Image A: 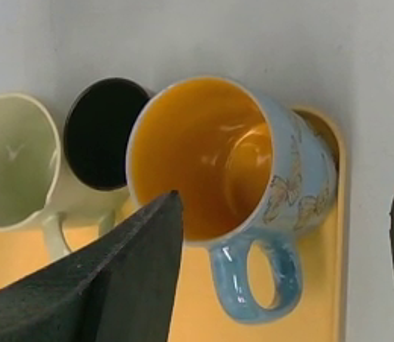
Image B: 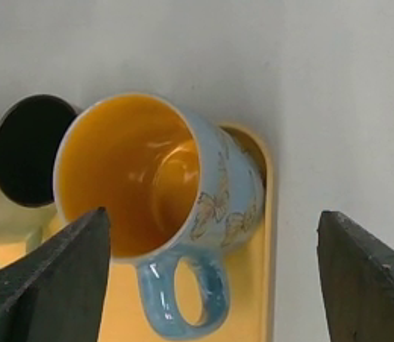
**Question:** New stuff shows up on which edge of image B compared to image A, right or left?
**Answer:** Right

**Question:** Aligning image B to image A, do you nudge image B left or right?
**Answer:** Right

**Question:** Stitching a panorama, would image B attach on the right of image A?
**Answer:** Yes

